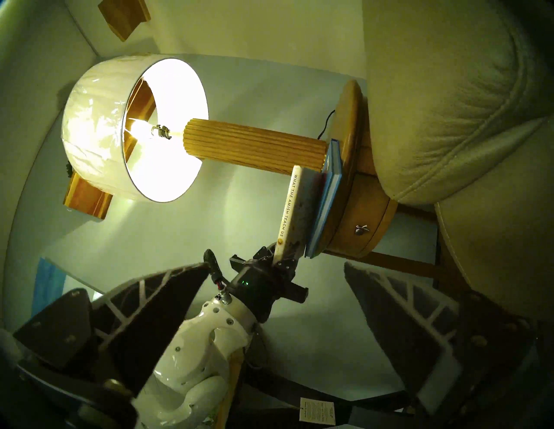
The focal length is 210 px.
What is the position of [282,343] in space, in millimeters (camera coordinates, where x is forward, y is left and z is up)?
(790, -34, -528)

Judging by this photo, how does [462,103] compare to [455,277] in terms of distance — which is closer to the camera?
[462,103]

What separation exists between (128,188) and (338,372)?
98.5 cm

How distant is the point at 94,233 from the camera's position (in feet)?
3.066

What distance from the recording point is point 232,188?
97.7 centimetres

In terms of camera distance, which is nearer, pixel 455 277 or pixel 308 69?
pixel 455 277

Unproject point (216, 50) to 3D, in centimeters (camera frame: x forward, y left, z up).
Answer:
(121.0, 36.4, 100.8)

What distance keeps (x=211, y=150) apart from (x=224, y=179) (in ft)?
1.280

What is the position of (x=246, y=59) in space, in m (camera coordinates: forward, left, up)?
(1.223, 0.170, 0.941)

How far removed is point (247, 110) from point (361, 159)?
909 mm

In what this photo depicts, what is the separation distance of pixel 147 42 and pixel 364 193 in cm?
171.2

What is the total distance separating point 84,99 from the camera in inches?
17.01

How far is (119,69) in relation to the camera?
17.81 inches

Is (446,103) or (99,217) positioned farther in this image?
(99,217)

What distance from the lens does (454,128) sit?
10.3cm

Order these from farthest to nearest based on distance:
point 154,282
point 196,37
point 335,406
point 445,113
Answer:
1. point 196,37
2. point 335,406
3. point 445,113
4. point 154,282

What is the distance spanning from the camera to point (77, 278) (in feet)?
2.870

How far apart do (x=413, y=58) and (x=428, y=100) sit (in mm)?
37

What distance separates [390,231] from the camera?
2.995 feet

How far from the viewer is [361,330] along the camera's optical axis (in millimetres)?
791

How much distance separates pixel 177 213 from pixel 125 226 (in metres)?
0.275

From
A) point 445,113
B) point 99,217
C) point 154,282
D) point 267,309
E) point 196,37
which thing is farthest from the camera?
point 196,37

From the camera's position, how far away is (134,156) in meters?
1.039
